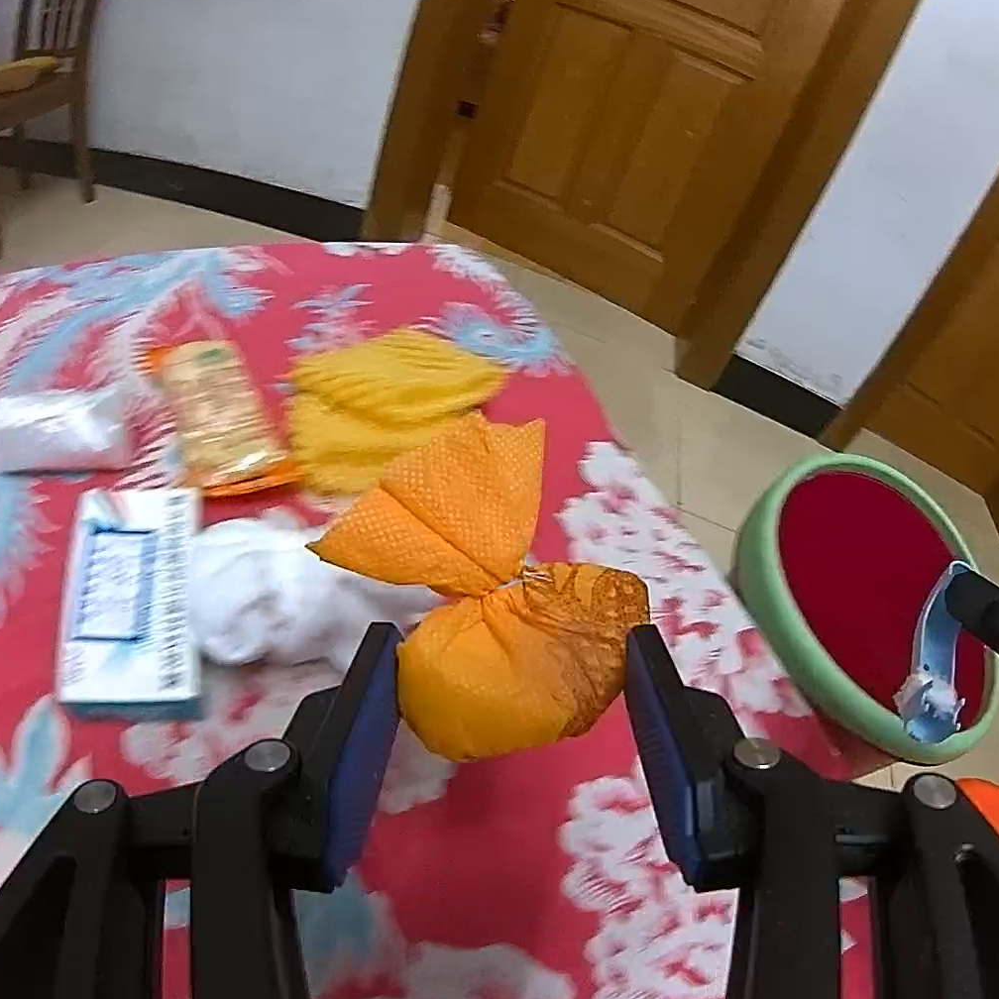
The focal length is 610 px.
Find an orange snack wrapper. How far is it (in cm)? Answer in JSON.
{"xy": [512, 666], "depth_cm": 10.9}
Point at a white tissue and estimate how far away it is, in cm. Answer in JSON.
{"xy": [265, 599], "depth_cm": 17.2}
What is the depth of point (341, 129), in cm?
124.8
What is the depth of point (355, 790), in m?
0.077
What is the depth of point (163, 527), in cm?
19.8
